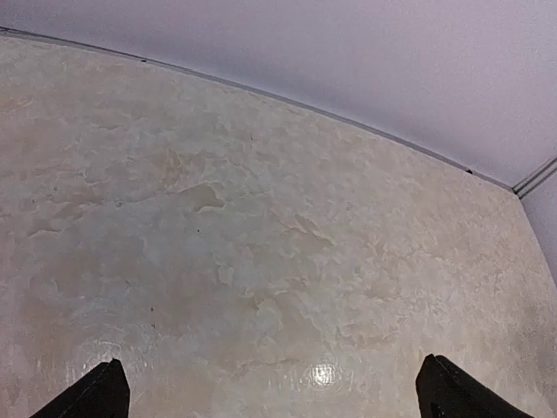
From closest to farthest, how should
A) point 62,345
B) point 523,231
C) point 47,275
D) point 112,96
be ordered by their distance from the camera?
point 62,345 → point 47,275 → point 112,96 → point 523,231

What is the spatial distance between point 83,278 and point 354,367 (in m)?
0.243

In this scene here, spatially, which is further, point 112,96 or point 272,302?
point 112,96

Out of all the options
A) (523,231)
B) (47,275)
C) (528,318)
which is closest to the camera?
(47,275)

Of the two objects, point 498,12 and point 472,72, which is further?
point 472,72

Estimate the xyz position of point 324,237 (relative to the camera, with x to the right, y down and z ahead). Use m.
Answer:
(0.049, 0.030, 0.374)

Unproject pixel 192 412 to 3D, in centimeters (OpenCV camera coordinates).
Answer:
(-6.0, 14.5, 22.0)

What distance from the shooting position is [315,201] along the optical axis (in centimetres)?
39.8

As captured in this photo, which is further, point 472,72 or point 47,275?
point 472,72

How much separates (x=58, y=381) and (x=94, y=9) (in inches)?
16.53

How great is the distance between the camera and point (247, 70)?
0.479 metres

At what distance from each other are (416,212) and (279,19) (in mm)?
323

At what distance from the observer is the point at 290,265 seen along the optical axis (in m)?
0.333

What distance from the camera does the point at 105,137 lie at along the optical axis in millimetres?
316

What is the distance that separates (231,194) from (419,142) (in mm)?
436

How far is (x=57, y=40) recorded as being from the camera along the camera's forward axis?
38.3 cm

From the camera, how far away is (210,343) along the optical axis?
0.841ft

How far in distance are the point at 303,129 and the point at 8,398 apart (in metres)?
0.436

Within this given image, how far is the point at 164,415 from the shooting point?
210 mm

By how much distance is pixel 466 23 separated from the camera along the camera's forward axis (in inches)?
16.87

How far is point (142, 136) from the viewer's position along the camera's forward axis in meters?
0.338

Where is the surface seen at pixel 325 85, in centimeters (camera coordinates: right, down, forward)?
(7.2, -18.7, 51.5)

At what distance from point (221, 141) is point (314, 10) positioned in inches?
8.46
